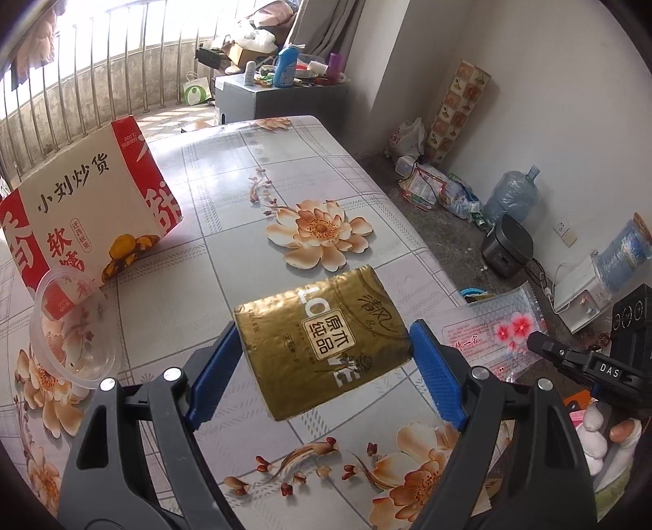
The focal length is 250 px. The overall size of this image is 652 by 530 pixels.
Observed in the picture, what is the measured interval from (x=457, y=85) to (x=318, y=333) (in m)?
1.54

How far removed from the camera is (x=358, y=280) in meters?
0.12

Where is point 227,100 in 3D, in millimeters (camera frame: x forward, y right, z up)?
(868, -434, 686)

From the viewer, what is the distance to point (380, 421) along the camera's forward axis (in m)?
0.15

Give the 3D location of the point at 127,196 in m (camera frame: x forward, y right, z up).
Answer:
(0.164, -0.177, 0.056)

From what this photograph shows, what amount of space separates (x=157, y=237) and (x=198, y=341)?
0.339ft

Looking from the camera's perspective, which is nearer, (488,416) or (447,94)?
(488,416)

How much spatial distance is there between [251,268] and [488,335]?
0.21 m

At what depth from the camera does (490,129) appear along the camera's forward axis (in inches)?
45.62

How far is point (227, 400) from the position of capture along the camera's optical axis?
142 millimetres

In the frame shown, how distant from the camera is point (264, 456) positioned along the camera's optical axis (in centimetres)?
12.4

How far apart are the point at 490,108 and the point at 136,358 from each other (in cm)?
178.7

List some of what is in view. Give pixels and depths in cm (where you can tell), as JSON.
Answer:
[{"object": "gold-wrapped rectangular tissue pack", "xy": [322, 334], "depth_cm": 10.1}, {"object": "floral-patterned table", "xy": [171, 310], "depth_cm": 17.0}, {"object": "clear round plastic bowl", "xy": [71, 330]}, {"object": "red-and-white printed cardboard box", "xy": [88, 204]}]

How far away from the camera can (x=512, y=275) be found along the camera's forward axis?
988mm

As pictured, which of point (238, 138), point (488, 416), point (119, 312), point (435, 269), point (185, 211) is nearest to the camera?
point (488, 416)

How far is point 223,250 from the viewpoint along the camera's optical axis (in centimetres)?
21.6

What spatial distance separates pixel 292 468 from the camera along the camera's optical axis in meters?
0.12

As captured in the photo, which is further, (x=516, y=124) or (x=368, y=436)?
(x=516, y=124)
